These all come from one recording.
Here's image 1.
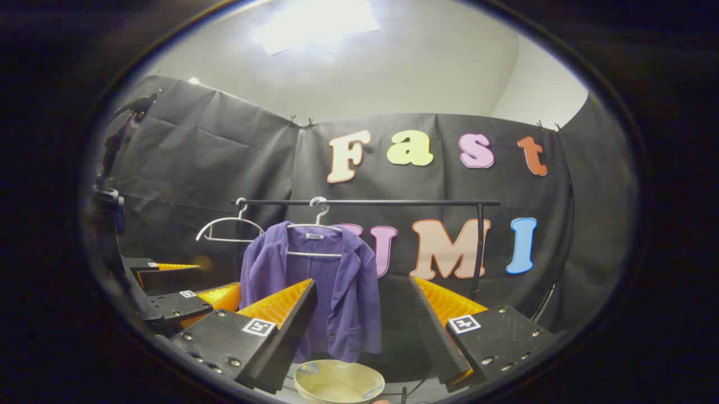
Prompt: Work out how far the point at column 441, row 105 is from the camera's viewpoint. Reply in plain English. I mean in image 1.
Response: 96.7 centimetres, roughly.

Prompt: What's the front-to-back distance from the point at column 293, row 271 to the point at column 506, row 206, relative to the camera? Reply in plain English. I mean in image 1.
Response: Around 14.4 centimetres, I think.

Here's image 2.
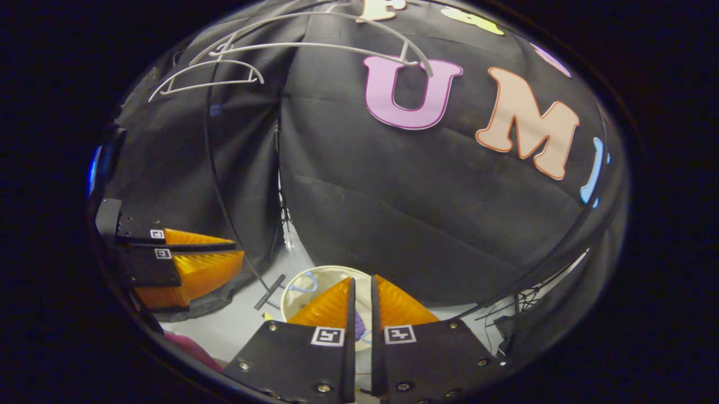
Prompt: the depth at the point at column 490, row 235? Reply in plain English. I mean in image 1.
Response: 61.2 centimetres from the camera.

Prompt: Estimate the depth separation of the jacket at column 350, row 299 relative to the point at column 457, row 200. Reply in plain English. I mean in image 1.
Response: Roughly 7.8 centimetres.

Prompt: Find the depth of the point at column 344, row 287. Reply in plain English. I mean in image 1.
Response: Close to 48.8 centimetres.

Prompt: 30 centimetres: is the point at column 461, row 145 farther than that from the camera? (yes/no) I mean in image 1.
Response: Yes

